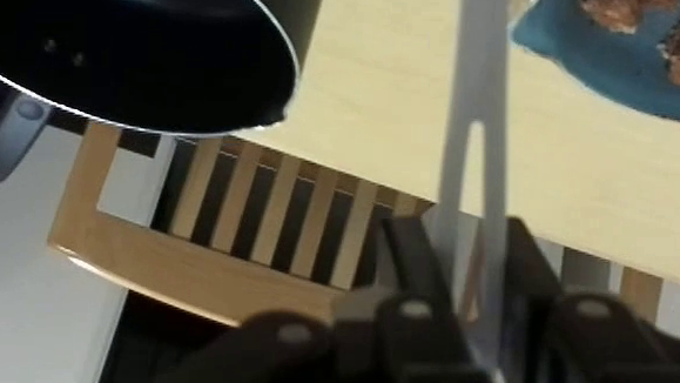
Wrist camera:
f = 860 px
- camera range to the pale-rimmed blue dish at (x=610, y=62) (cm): 47.5
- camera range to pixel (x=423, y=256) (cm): 14.9
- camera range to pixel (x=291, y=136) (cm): 69.3
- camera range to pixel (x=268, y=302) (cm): 88.7
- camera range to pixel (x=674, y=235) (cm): 72.3
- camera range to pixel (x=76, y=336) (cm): 235.5
